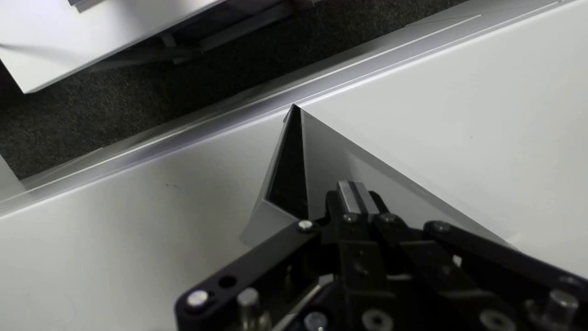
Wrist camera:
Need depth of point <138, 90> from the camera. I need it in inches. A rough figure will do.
Maybe 52 inches.
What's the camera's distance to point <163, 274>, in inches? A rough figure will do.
Estimated at 19 inches.
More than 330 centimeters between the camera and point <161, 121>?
no
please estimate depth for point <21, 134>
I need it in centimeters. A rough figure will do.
The depth is 143 centimeters.
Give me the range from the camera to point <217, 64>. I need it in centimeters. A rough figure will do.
About 125 centimeters from the camera.
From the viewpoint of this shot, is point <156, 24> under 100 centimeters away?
yes
